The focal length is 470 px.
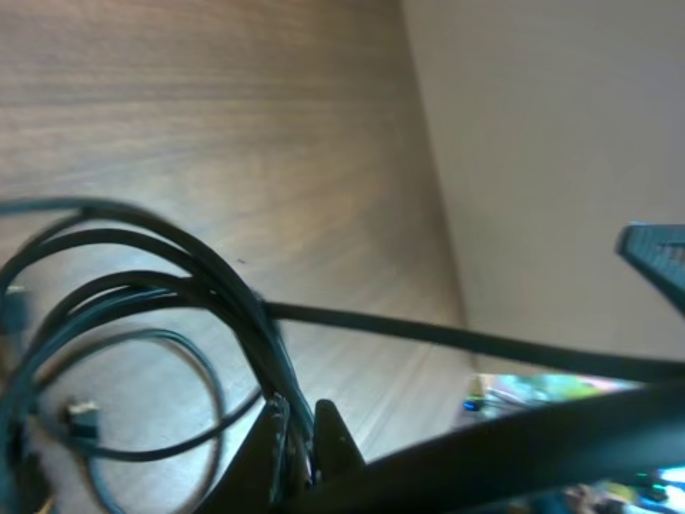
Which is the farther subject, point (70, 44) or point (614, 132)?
point (614, 132)

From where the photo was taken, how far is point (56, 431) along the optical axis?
0.243 meters

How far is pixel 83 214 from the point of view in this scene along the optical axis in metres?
0.259

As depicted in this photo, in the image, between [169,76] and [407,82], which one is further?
[407,82]

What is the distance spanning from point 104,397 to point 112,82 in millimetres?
203

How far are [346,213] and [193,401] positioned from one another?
0.945 ft

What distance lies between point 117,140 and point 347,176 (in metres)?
0.303

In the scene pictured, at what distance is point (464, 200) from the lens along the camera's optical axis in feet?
2.729

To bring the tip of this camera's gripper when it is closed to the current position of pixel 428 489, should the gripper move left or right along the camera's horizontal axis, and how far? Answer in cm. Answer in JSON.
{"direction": "right", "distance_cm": 2.0}

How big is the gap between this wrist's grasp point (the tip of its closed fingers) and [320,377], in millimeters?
382

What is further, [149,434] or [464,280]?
[464,280]

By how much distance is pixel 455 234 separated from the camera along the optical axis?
857 mm

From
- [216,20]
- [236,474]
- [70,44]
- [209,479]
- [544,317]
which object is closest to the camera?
[236,474]

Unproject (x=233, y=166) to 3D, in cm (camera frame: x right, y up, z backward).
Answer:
(-9.3, 7.7, -38.7)

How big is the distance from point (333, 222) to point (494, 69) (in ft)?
1.380

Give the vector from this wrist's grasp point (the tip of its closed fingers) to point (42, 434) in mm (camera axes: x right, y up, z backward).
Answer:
(-154, -63, -142)

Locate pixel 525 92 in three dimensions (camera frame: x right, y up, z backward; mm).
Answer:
(280, 253, -734)

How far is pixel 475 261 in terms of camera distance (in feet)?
2.812

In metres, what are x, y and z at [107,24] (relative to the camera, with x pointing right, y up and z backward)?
(-0.157, 0.155, -0.295)

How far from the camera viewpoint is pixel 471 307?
2.911ft

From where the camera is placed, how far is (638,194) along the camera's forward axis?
0.715 m

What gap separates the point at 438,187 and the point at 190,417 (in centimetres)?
62.1

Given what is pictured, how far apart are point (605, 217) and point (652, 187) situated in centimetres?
7.1

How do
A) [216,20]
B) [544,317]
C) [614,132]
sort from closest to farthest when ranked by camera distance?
[216,20], [614,132], [544,317]

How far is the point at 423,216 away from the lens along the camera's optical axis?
2.470 feet

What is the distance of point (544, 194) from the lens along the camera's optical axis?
77.1cm

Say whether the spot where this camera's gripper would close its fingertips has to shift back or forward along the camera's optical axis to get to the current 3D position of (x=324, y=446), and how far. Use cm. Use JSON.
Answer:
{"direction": "back", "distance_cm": 2.4}
